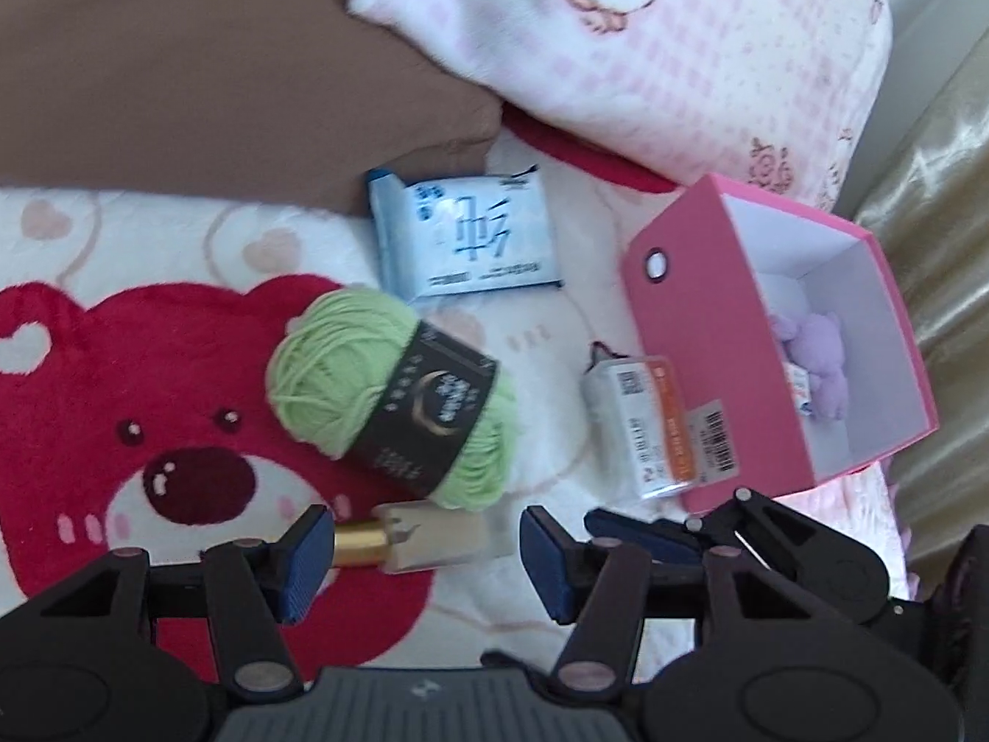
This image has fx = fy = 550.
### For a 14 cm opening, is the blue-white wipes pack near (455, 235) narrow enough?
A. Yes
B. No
A. Yes

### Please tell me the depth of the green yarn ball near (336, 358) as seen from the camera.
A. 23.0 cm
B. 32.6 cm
A. 23.0 cm

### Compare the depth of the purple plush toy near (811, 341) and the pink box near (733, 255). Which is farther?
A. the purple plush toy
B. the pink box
A. the purple plush toy

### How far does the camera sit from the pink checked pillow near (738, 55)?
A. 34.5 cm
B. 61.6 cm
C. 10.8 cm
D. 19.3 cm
A. 34.5 cm

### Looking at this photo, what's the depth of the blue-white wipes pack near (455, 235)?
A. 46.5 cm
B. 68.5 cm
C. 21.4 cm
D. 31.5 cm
D. 31.5 cm

